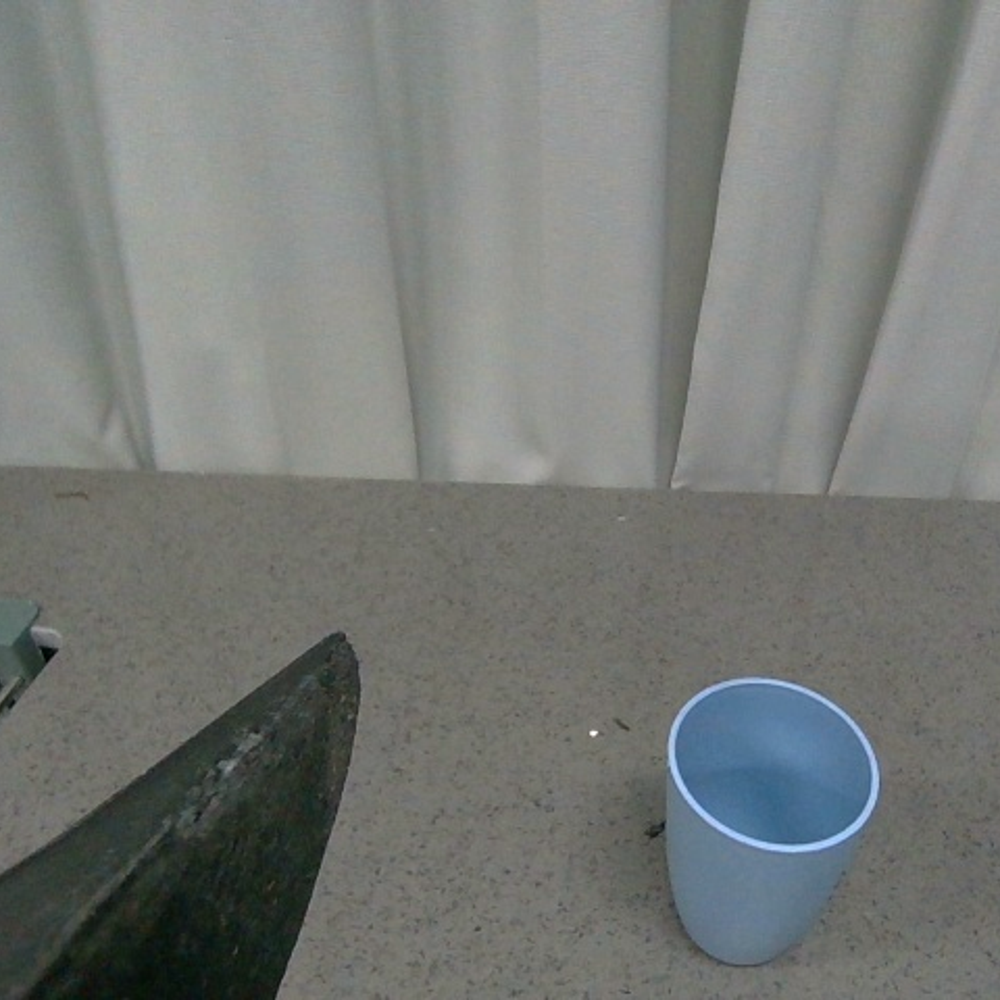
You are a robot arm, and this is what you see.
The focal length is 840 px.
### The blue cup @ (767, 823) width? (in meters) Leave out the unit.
0.071

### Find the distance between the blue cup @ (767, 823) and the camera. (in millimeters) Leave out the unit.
376

